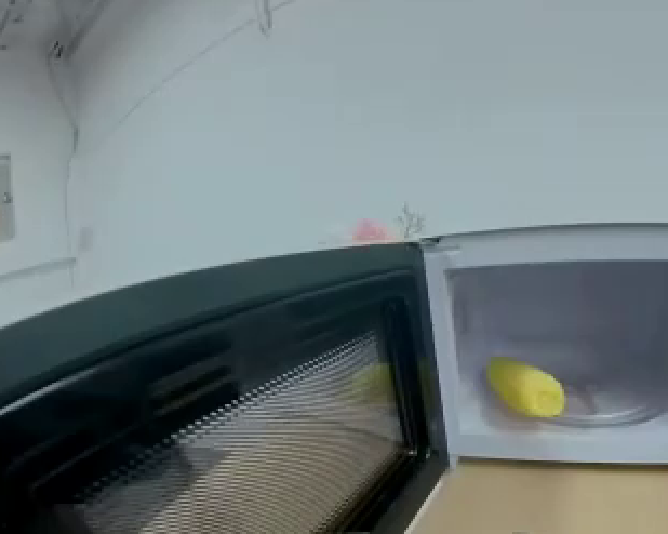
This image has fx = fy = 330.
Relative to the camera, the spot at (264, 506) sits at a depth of 15.0 centimetres.
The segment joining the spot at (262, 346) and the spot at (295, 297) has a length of 3.0 centimetres.
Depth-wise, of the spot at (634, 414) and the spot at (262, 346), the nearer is the spot at (262, 346).
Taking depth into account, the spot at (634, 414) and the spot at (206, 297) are 38.6 centimetres apart.
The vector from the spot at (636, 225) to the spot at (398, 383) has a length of 23.5 centimetres.
